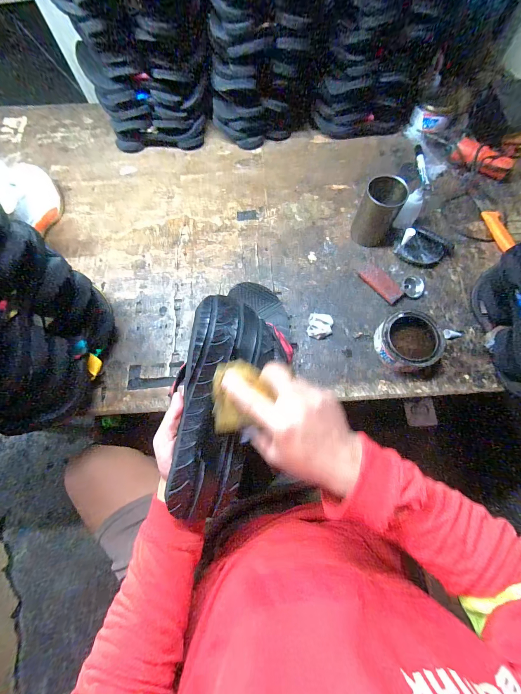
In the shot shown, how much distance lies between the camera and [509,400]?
0.487 metres

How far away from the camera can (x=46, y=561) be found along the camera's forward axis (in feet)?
1.323

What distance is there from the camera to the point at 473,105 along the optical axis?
2.195 feet

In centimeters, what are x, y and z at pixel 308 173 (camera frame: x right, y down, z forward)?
(11.7, -42.6, 66.7)

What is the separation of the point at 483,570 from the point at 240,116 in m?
0.913

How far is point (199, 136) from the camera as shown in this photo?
696 millimetres

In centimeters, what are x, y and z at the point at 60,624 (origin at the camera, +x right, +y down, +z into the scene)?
(-29.0, 40.4, 39.4)

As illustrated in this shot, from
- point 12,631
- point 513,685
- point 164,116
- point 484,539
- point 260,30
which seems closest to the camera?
point 513,685

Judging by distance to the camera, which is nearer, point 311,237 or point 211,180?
point 311,237

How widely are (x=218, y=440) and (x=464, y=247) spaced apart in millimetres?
655

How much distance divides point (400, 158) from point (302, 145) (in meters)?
0.250

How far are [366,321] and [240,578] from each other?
1.491 ft

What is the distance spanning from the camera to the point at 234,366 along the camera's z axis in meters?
0.326

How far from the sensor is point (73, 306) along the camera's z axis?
1.451 feet

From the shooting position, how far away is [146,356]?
0.520 meters

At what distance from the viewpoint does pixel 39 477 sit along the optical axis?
1.331 ft

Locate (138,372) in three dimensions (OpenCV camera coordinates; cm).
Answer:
(-23.0, 4.8, 51.4)

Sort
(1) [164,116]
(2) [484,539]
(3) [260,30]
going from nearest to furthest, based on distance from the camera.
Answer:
(2) [484,539]
(3) [260,30]
(1) [164,116]

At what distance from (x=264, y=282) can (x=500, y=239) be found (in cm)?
51.2

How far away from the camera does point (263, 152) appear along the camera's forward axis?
697 millimetres

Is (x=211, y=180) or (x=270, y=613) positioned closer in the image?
(x=270, y=613)

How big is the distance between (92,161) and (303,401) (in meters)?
0.836

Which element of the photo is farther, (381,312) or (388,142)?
(388,142)
